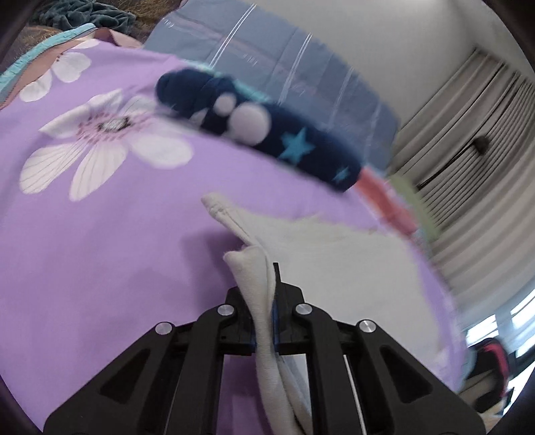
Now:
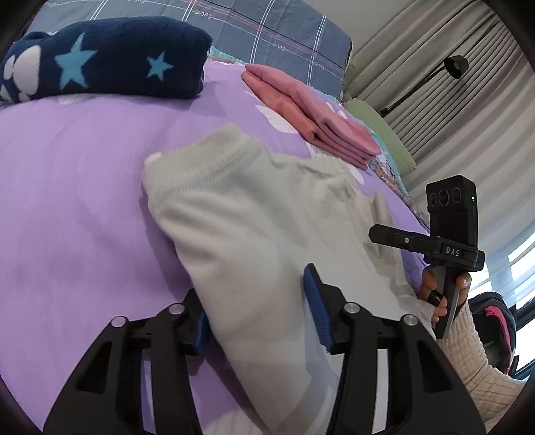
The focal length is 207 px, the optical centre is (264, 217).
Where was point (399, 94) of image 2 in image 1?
[433, 170]
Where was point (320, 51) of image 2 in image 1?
[374, 133]
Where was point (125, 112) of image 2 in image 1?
[333, 198]
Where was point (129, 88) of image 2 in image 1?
[325, 180]
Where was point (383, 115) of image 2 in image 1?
[418, 190]
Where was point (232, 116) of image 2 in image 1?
[361, 206]
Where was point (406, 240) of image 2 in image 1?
moved
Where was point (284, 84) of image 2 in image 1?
[373, 182]
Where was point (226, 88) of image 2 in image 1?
hidden
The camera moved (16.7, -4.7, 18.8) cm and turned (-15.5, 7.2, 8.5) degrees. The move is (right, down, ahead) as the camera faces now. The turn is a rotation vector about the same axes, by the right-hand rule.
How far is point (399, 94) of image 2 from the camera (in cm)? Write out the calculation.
Same point in image 1: (433, 170)
Lens distortion: too large to triangulate
Depth ≈ 92.9 cm
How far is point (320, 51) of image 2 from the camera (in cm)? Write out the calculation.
Same point in image 1: (374, 133)
Lens distortion: too large to triangulate
Depth ≈ 76.1 cm
